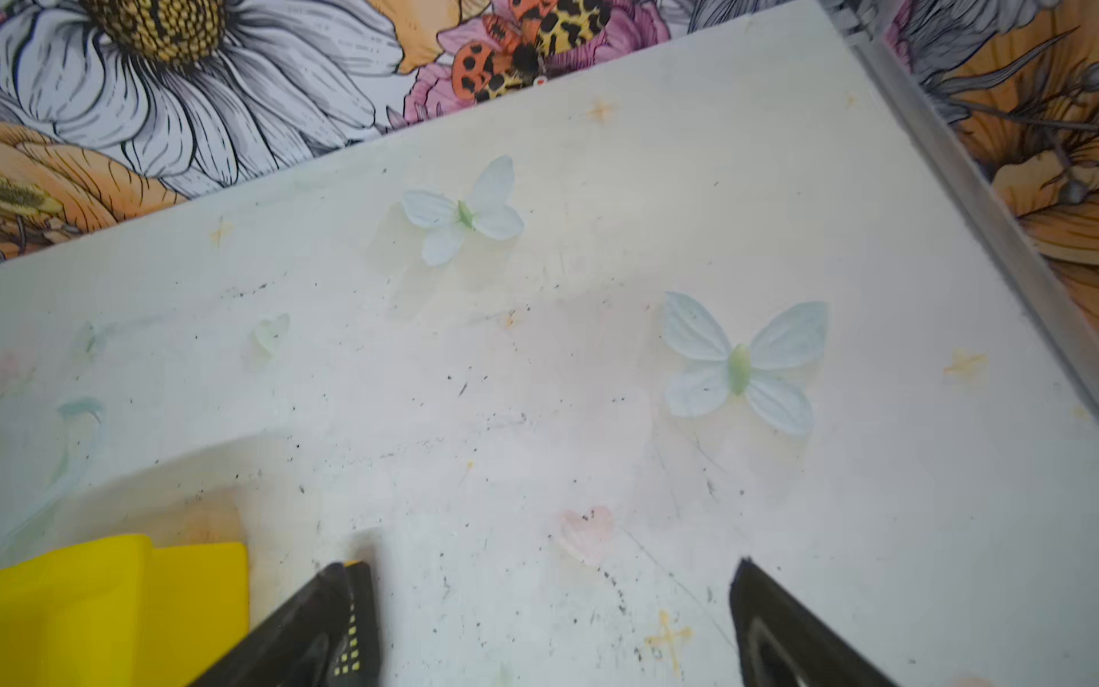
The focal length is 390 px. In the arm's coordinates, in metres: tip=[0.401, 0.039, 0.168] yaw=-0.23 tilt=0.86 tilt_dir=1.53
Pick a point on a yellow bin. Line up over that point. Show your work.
Yellow bin: at (116, 611)
Spot straight below the gripper: (588, 543)
Gap right in the picture ≈ -0.232 m
Gap up in the picture ≈ -0.028 m
Picture right, in the arm's axes = (cos(yaw), sin(yaw)) = (cos(-0.23), sin(-0.23)) = (0.974, -0.228)
Picture up, in the arm's axes = (-sin(yaw), cos(yaw)) = (0.228, 0.974)
Move = gap right · picture right + gap up · picture up = -0.232 · (0.974, -0.228) + (-0.028) · (0.228, 0.974) = (-0.232, 0.026) m
New position = tip + move = (0.401, 0.039) + (-0.232, 0.026) = (0.169, 0.065) m
Length of the move = √((-0.232)² + 0.026²) = 0.233 m
Lined up already (within 0.02 m)? 0.233 ≥ 0.02, so no
